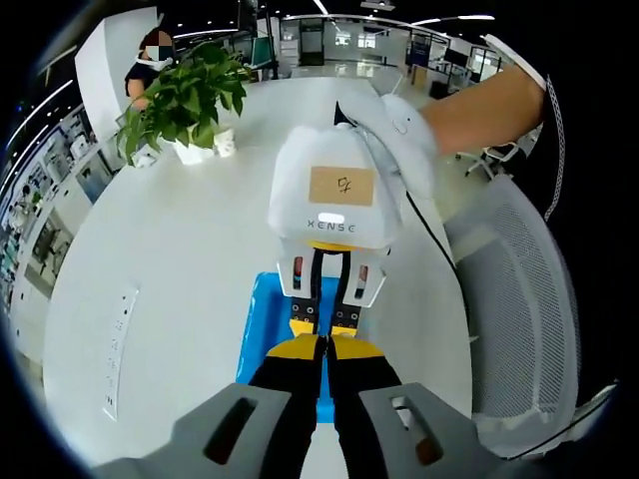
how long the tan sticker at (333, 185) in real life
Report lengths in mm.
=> 25 millimeters
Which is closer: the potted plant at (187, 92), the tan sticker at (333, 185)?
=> the tan sticker
